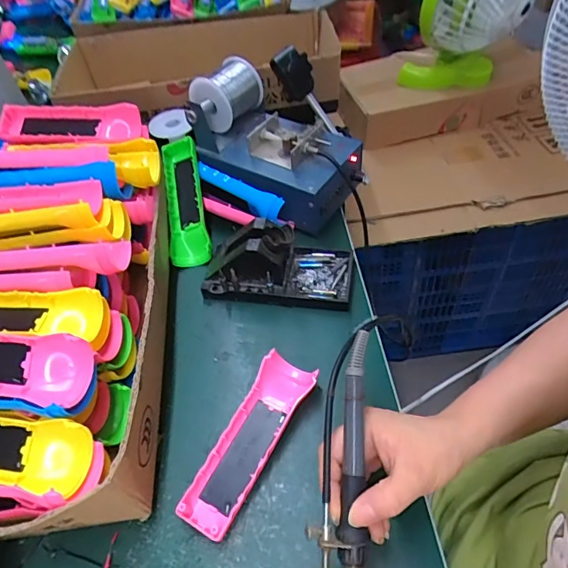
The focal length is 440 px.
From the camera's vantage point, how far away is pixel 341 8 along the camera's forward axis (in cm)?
137.1

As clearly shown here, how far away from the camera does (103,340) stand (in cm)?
36.4

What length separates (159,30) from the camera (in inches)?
30.75

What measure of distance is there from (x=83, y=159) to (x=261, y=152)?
20.0 centimetres

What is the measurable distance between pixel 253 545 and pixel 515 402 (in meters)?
0.22

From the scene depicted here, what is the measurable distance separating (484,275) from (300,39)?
61.1 cm

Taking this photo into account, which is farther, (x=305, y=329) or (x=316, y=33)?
(x=316, y=33)

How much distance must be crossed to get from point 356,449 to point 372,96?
0.80m

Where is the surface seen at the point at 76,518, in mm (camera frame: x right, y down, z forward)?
(-139, 156, 297)

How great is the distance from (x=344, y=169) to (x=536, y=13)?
0.61 meters

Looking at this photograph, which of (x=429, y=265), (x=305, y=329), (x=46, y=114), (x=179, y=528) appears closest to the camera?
(x=179, y=528)

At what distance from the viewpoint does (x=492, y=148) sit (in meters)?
0.87

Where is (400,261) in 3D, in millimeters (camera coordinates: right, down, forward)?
(242, -48, 924)

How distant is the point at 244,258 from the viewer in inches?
17.71

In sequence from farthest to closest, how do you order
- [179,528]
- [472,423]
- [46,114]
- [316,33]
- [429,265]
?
[429,265] > [316,33] > [46,114] > [179,528] > [472,423]

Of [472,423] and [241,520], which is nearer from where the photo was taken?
[472,423]

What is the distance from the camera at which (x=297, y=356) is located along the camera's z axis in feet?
1.45

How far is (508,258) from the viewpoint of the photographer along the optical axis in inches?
36.38

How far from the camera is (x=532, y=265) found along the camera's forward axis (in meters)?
0.95

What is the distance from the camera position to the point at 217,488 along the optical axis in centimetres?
35.7

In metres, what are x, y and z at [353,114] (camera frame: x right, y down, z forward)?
(0.144, -0.353, 0.922)

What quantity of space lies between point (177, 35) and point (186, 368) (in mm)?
646

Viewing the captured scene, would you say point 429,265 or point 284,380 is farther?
point 429,265
